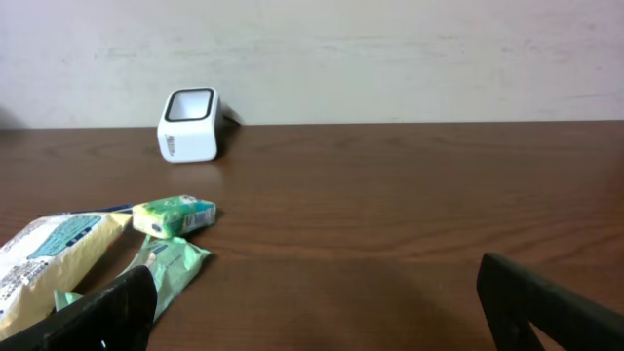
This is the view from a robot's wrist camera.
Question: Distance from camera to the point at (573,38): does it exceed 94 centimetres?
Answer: no

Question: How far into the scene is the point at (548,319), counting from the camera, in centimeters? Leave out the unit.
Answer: 6.4

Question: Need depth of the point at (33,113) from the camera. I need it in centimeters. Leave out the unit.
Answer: 64.3

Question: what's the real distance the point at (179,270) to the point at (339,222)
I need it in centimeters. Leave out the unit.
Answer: 17.4

